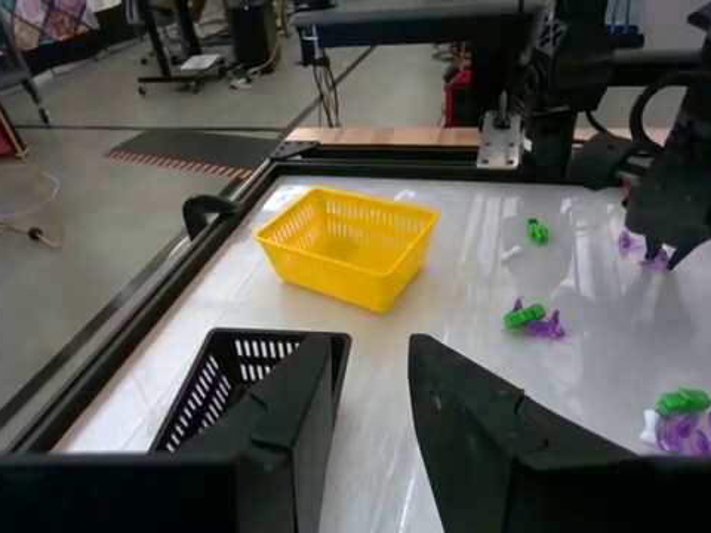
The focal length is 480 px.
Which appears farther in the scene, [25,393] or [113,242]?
[113,242]

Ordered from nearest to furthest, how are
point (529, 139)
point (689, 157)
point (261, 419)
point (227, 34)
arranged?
point (261, 419) → point (689, 157) → point (529, 139) → point (227, 34)

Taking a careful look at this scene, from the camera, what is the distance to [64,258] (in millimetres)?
2187

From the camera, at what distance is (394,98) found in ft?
10.829

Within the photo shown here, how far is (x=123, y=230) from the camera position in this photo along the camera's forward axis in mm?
2329

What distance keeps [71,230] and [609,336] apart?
261.2 centimetres

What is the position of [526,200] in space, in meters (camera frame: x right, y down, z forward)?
(0.199, -0.077, 0.574)

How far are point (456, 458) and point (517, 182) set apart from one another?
57.9 centimetres

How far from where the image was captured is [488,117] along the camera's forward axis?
0.725m

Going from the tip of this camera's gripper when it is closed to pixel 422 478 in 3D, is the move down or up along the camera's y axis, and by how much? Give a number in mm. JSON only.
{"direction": "down", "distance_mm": 119}

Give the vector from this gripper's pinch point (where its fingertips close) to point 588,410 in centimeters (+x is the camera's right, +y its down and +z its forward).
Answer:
(16.0, 8.2, 23.5)

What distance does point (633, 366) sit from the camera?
0.372 meters

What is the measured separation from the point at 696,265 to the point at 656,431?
8.11 inches

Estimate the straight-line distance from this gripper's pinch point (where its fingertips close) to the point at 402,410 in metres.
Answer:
0.264

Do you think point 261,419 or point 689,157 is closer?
point 261,419

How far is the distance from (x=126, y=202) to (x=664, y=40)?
8.204 ft

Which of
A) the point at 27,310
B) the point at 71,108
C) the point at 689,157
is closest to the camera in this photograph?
the point at 689,157

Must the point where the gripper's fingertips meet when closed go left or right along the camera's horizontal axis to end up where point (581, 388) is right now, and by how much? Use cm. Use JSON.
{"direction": "right", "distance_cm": 16.1}

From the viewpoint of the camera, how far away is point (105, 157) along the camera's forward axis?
311.6cm

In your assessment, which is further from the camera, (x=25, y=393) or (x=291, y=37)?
(x=291, y=37)

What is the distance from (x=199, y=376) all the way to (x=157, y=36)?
4.498 metres

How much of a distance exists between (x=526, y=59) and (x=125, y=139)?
3.371 m

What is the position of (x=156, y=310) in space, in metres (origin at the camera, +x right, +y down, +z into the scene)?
(-0.199, 0.044, 0.466)

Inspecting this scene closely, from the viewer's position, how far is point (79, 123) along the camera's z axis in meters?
3.728

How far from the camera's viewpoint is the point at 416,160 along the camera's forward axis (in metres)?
0.668

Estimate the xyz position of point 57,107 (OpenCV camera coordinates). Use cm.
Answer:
(-266.9, -142.3, 411.4)

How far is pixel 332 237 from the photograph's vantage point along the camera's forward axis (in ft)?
1.778
